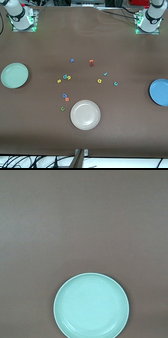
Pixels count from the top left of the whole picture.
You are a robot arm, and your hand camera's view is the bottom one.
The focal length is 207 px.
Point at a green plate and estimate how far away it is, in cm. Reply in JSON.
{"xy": [91, 308], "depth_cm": 56.3}
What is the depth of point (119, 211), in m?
0.523
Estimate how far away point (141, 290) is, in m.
0.560
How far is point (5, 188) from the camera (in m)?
0.513
